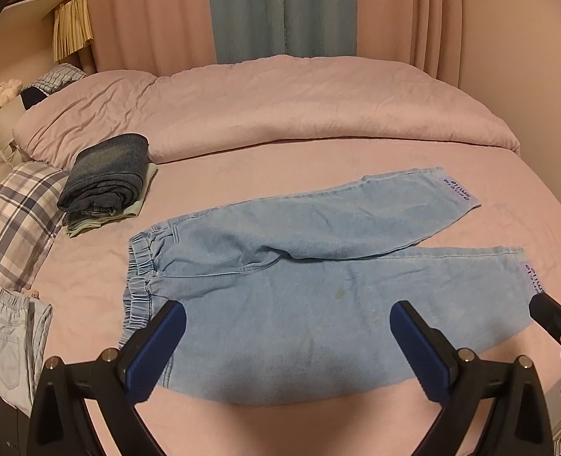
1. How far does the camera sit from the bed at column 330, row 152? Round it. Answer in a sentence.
The bed at column 330, row 152 lies at roughly 0.54 meters from the camera.
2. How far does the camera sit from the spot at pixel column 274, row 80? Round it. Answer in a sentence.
From the viewpoint of this photo, the spot at pixel column 274, row 80 is 0.77 meters away.
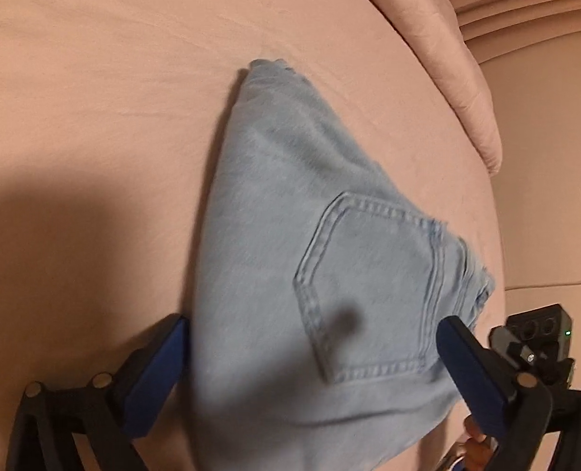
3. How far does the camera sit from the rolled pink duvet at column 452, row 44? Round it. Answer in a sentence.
The rolled pink duvet at column 452, row 44 lies at roughly 0.38 meters from the camera.
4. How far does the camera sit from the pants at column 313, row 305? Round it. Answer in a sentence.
From the viewpoint of this photo, the pants at column 313, row 305 is 0.13 meters away.
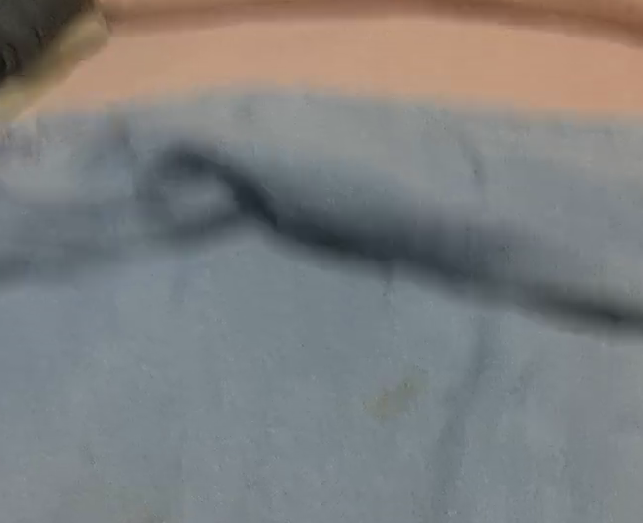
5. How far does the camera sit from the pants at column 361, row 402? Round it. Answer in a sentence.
The pants at column 361, row 402 lies at roughly 0.16 meters from the camera.
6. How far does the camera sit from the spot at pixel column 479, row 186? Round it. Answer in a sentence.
From the viewpoint of this photo, the spot at pixel column 479, row 186 is 0.23 meters away.
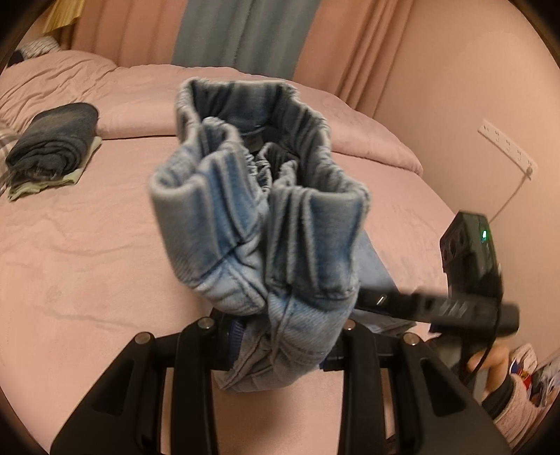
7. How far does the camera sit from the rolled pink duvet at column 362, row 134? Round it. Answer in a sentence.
The rolled pink duvet at column 362, row 134 lies at roughly 0.63 meters from the camera.
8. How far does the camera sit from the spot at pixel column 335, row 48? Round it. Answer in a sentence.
From the viewpoint of this photo, the spot at pixel column 335, row 48 is 0.99 meters away.
